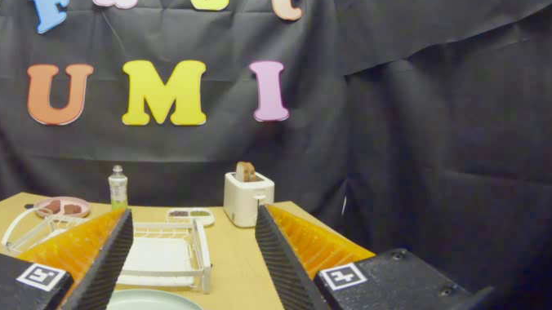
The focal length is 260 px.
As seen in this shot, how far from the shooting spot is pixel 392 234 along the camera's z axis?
93.9cm

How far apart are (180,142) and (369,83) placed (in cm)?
86.2

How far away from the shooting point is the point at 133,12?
853mm

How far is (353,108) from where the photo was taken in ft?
3.983

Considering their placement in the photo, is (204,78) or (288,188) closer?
(204,78)

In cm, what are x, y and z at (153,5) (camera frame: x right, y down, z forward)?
(-51.0, -75.8, 88.7)

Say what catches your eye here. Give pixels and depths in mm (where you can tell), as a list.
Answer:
- wooden table [240,296]: 429 mm
- wire dish rack [169,254]

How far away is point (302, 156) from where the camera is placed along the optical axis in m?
1.227

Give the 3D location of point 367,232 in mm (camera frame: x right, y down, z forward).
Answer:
(432, 412, 1091)

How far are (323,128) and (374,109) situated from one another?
10.60 inches

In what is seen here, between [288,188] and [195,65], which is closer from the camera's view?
[195,65]

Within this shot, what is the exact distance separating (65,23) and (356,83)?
1.382 metres

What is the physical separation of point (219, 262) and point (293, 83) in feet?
2.993

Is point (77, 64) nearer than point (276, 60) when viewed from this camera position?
Yes

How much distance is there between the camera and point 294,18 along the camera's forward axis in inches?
45.37

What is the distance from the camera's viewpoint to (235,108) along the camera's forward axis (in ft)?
3.558

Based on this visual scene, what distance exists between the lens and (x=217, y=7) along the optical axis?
1009 mm

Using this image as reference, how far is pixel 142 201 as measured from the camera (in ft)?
3.172
